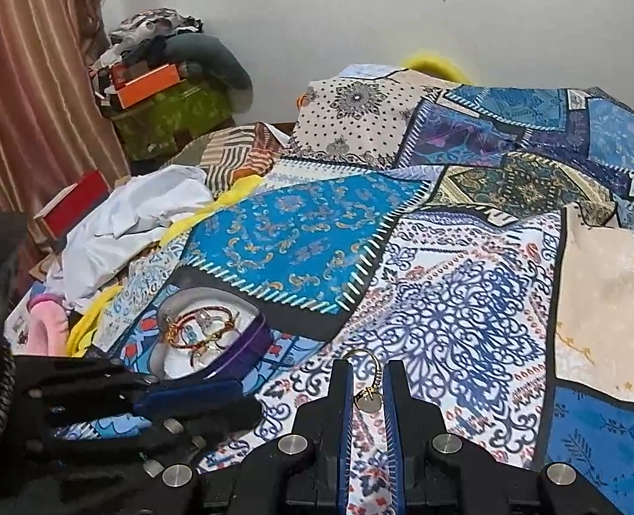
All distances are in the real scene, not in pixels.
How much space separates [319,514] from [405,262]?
27.8cm

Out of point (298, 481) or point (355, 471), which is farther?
point (355, 471)

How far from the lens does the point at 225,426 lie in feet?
0.494

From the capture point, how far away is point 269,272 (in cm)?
35.9

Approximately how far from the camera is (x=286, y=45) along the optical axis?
1475mm

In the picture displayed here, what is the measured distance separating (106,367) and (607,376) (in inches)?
11.51

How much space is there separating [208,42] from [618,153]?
1.593m

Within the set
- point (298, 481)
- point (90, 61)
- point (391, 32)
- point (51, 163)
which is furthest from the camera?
point (90, 61)

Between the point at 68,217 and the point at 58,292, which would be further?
the point at 68,217

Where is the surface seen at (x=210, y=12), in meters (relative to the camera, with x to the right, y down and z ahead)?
(-0.555, -1.203, 1.479)

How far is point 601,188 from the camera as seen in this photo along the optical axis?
1.265 feet

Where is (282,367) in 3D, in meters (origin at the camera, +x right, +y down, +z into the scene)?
(-0.027, 0.082, 0.269)

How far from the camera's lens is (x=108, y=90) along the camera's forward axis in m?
1.443

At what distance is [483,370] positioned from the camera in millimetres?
187

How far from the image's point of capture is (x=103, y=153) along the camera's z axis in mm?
1613

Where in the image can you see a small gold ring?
(367,365)

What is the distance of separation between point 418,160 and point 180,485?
60.8cm

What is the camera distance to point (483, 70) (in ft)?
3.918
